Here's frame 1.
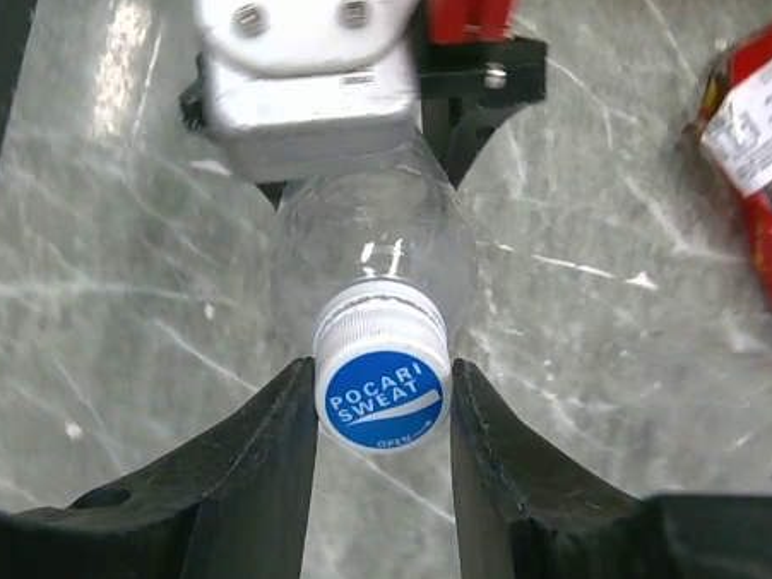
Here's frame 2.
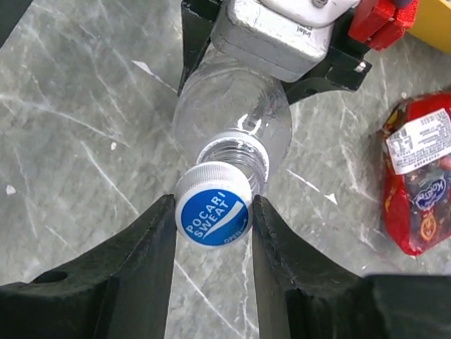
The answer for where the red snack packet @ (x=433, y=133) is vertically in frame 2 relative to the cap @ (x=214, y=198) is up.
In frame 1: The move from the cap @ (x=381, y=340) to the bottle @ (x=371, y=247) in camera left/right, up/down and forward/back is 0.00 m to the left, 0.02 m up and 0.04 m forward.
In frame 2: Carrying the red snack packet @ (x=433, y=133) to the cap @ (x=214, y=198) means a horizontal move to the left in the frame.
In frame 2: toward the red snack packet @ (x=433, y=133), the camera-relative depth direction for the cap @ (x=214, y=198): farther
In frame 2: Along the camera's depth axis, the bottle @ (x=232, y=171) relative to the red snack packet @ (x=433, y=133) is closer.
